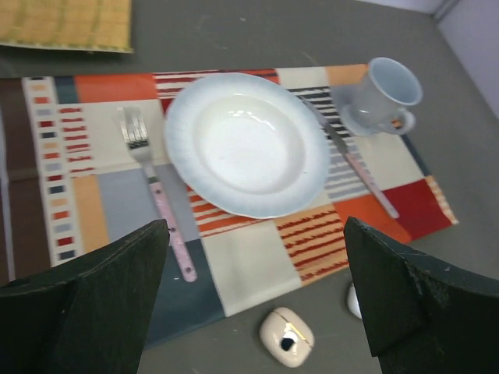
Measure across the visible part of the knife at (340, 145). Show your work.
Actual size ≈ 22.5 cm
Opposite edges: (305, 99), (397, 217)
Apparent size = sqrt((397 - 305)^2 + (217 - 99)^2) = 150 px
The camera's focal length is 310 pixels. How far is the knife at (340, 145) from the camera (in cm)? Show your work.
Depth = focal length * actual size / apparent size = 310 * 22.5 / 150 = 46.5 cm
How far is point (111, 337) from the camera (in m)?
0.093
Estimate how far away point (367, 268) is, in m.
0.118
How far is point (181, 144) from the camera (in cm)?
34.3
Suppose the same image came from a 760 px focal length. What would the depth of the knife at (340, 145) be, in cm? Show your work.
Depth = focal length * actual size / apparent size = 760 * 22.5 / 150 = 114.0 cm
